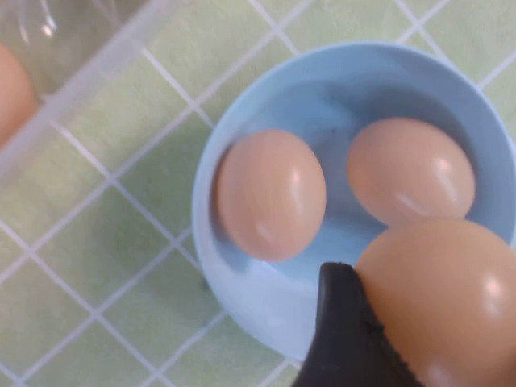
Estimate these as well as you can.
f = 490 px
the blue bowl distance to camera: 20.1 centimetres.
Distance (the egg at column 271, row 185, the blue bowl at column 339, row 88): 5.6 centimetres.
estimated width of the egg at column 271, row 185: 4.2 centimetres.
